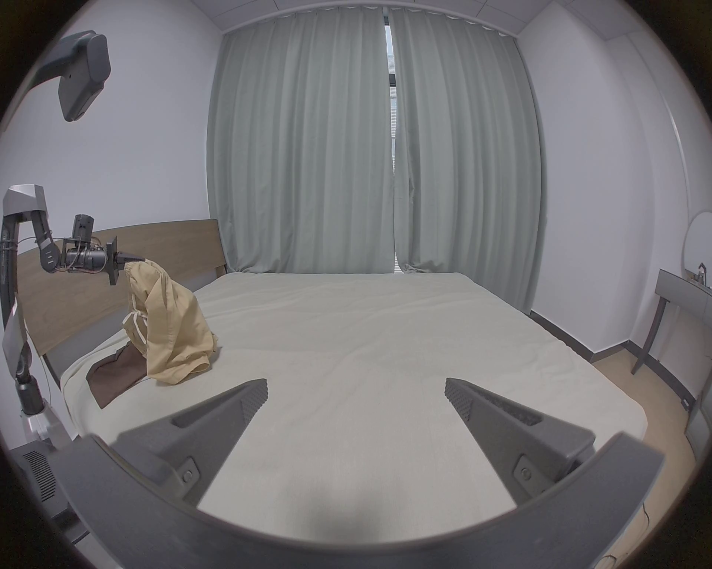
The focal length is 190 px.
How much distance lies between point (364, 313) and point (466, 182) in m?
1.242

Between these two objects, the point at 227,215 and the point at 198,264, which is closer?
the point at 198,264

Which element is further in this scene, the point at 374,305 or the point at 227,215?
the point at 227,215

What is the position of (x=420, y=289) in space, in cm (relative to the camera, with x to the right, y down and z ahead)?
(37.7, 2.5, 108.9)

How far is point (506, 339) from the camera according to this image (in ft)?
1.858

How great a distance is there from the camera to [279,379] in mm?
451

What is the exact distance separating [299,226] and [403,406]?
135.4 centimetres

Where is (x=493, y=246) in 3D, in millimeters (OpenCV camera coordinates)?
(1092, -309, 1312)

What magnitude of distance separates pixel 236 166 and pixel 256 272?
882 millimetres

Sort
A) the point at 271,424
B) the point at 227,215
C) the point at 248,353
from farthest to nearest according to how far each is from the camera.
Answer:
the point at 227,215 → the point at 248,353 → the point at 271,424

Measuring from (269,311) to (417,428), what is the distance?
0.744 metres

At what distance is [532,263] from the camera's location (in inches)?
51.72

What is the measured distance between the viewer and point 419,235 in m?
1.358

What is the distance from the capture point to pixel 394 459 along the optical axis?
25.6 cm

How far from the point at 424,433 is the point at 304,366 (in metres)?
0.344

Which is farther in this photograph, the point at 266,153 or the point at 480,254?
the point at 480,254

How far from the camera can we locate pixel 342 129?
115.4 centimetres

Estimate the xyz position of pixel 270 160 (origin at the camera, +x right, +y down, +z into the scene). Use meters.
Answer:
(-0.648, -0.946, 1.239)

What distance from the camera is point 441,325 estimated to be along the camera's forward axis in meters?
0.699

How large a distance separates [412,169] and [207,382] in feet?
5.169

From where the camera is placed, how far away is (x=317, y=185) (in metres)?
1.299

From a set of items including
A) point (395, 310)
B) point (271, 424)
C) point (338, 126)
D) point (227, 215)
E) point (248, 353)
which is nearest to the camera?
point (271, 424)

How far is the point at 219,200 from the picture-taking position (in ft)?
4.245
